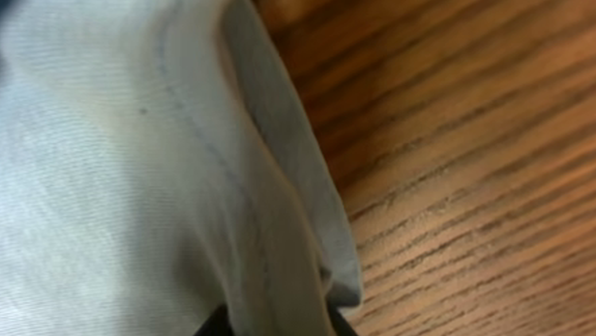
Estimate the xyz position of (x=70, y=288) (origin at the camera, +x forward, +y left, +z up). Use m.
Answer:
(0.101, 0.054, -0.029)

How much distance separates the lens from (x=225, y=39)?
8.0cm

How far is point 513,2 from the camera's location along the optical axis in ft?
0.265

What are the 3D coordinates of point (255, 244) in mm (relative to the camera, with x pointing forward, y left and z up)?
(93, 9, -16)

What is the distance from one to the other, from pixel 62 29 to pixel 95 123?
19mm

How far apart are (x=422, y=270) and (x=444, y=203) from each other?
18mm

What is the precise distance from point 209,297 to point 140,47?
5.7cm

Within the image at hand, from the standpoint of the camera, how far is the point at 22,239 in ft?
0.313

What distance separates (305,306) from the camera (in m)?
0.093

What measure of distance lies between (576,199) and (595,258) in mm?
17

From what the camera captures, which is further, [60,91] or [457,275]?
[457,275]

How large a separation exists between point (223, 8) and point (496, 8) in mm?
50

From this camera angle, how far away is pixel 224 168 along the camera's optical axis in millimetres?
89

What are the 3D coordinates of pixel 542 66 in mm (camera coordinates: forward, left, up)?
(85, -46, 19)

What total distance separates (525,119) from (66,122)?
9.2 centimetres

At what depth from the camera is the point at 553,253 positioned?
0.332 ft

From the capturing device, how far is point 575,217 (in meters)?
0.098

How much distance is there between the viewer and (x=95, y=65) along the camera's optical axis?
0.080m

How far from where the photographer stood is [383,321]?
108mm
